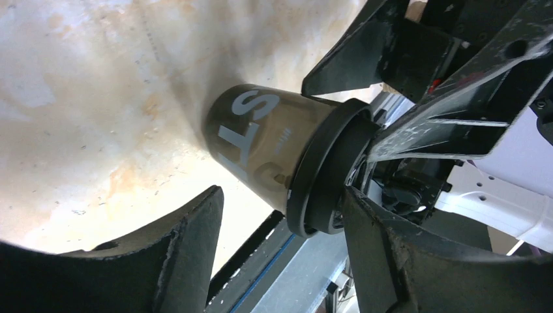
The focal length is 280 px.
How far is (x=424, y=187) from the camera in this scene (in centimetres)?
40.2

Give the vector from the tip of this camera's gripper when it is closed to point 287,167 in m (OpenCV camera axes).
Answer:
(0.003, -0.014, 0.004)

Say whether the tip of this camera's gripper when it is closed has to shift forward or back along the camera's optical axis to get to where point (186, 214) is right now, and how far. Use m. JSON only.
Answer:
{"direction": "back", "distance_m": 0.047}

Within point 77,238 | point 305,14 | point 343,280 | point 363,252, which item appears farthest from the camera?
point 343,280

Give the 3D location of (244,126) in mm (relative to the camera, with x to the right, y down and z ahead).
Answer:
(-23, -19, 179)

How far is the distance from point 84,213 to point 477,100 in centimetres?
23.0

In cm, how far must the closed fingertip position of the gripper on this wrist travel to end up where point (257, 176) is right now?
2.5

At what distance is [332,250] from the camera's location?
2.173 ft

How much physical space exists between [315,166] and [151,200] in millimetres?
123

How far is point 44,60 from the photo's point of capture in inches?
4.72

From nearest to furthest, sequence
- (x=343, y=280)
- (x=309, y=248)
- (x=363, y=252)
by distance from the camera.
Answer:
1. (x=363, y=252)
2. (x=309, y=248)
3. (x=343, y=280)

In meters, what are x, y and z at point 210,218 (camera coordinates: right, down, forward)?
(-0.031, 0.028, 0.126)

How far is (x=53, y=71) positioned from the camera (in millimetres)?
124

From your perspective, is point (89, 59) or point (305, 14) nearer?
point (89, 59)

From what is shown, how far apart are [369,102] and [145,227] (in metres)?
0.444

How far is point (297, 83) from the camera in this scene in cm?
27.9

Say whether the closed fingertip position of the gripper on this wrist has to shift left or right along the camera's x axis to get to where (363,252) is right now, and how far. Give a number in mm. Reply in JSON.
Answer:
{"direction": "right", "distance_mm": 32}

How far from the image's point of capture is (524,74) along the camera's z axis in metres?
0.141

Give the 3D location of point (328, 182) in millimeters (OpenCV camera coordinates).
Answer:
(24, 13, 145)

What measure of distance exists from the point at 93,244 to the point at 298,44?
0.221 metres

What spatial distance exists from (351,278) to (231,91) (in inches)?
35.34

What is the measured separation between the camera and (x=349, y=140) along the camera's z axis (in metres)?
0.146

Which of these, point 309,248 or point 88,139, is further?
point 309,248

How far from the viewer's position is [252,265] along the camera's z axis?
36.7cm

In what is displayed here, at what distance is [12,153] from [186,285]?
103 millimetres

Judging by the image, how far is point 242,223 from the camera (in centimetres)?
30.8

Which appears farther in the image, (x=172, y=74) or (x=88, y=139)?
(x=172, y=74)
